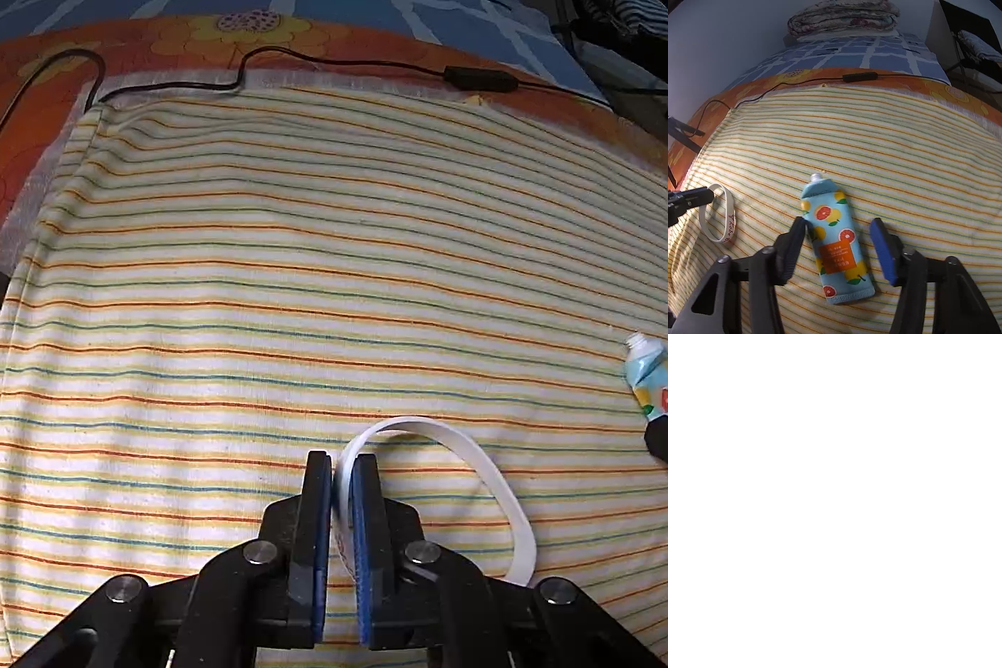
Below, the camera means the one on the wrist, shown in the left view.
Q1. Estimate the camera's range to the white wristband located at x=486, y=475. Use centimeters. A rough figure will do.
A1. 14 centimetres.

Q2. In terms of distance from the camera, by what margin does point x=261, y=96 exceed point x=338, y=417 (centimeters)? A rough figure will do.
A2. by 7 centimetres

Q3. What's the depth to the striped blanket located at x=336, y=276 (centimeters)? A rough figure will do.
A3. Estimated at 16 centimetres.

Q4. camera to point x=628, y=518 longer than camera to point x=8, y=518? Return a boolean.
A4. True

